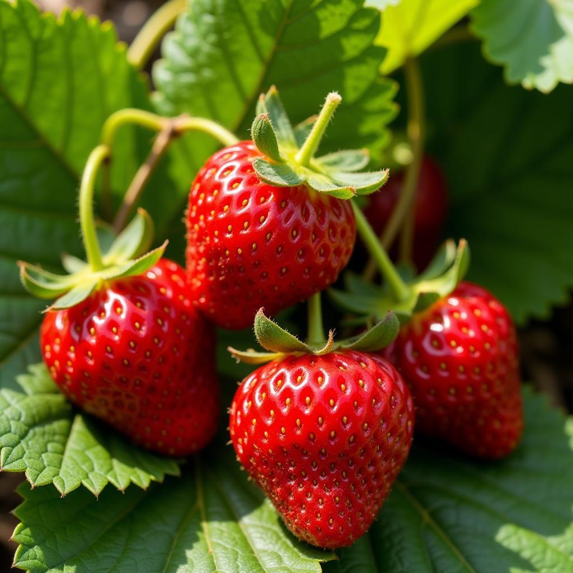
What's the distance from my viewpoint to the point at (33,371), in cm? Around 21.9cm
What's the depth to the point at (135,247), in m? Around 0.210m
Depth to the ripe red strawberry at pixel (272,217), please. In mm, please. Around 188mm
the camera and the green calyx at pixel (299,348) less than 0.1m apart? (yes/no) No
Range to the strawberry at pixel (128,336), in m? Around 0.198m
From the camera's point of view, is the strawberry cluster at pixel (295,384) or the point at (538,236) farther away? The point at (538,236)
